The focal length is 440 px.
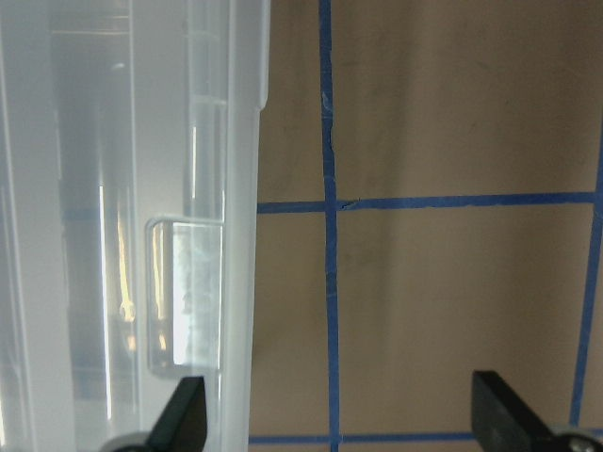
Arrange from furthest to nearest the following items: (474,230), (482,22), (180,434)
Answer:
1. (474,230)
2. (482,22)
3. (180,434)

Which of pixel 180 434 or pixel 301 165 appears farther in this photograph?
pixel 301 165

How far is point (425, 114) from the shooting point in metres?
0.371

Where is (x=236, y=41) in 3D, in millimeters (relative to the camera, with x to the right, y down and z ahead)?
(-32, -88, 210)

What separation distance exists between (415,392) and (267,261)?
194 mm

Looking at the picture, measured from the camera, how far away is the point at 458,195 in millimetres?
385

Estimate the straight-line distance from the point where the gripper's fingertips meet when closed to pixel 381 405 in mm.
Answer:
301

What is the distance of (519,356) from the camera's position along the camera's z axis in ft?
1.366

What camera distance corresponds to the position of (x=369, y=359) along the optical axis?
1.375ft

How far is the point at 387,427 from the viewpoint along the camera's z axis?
43.5 centimetres

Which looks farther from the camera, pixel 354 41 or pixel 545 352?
pixel 545 352

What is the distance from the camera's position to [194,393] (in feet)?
0.436

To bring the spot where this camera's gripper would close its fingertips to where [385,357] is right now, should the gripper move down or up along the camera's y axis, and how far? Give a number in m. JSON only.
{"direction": "down", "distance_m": 0.068}

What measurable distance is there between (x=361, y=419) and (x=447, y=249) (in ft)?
0.621

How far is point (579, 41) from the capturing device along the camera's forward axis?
357 millimetres

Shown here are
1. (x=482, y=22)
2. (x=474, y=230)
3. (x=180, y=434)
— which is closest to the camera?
(x=180, y=434)

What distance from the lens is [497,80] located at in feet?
1.197

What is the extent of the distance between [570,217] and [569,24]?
0.162 meters

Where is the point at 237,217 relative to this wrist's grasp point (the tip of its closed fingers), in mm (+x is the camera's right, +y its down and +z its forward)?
(-46, -62, 66)

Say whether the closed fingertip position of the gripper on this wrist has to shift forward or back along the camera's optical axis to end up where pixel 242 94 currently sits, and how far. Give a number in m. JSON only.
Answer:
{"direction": "forward", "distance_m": 0.057}

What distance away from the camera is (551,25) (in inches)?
13.98

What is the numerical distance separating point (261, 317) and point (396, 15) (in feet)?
0.943

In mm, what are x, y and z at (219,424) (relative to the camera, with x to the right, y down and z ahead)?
(-49, 114, 253)

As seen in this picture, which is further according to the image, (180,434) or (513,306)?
(513,306)

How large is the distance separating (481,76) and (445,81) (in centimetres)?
3.1

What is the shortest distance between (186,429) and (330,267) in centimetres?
28.6

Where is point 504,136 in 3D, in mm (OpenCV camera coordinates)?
(172, -77, 374)
